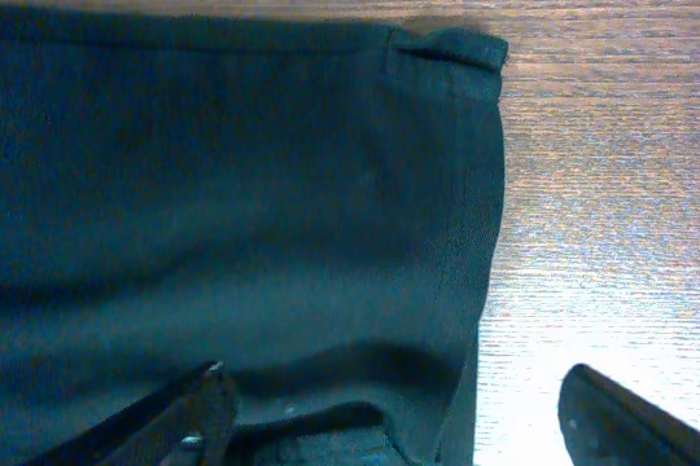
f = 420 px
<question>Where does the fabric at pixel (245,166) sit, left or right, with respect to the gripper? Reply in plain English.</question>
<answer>Easy: left.</answer>
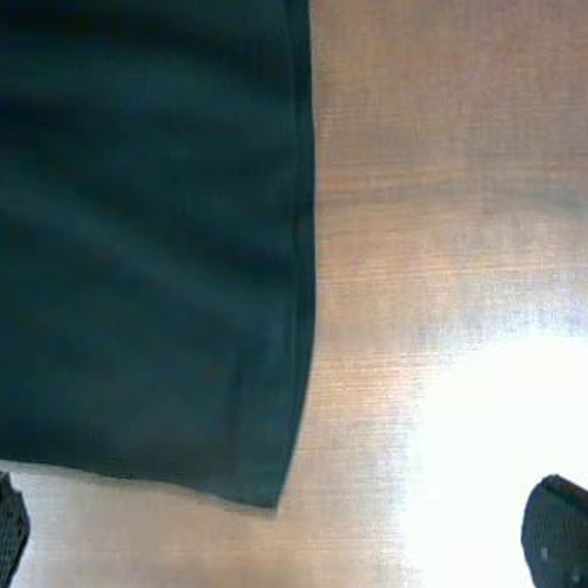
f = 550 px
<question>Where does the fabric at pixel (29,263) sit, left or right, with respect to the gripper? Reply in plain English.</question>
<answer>Easy: left.</answer>
